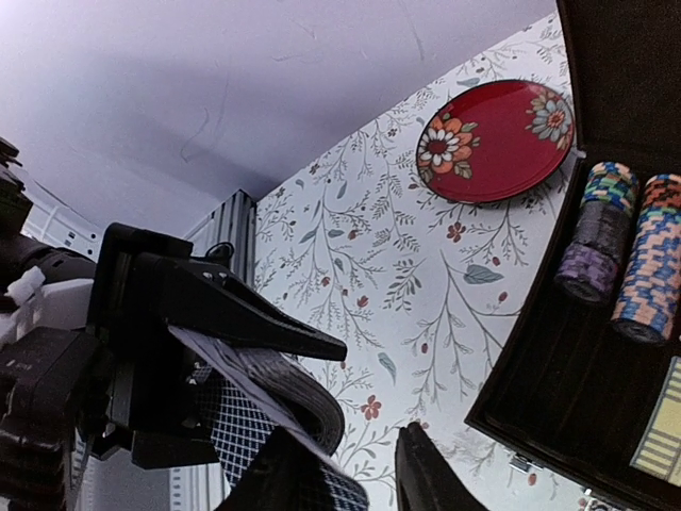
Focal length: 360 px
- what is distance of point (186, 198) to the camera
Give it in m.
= 0.602
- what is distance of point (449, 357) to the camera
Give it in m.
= 0.253
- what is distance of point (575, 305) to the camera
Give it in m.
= 0.206
